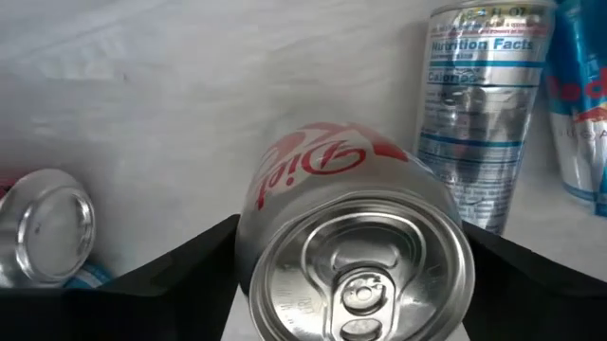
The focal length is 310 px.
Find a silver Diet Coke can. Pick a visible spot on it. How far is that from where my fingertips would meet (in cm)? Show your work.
Where the fingertips would meet: at (334, 227), depth ≈ 11.0 cm
Silver Diet Coke can: at (353, 236), depth ≈ 7.2 cm
Forward = object depth − fingertip depth = 7.2 − 11.0 = -3.8 cm
Right of the fingertips ≈ 0.1 cm
Down from the fingertips ≈ -0.4 cm
Straight-line distance = √(forward² + right² + down²) = √((-3.8)² + 0.1² + (-0.4)²) = 3.8 cm
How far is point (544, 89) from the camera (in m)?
0.18
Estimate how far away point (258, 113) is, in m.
0.18
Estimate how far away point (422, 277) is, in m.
0.08
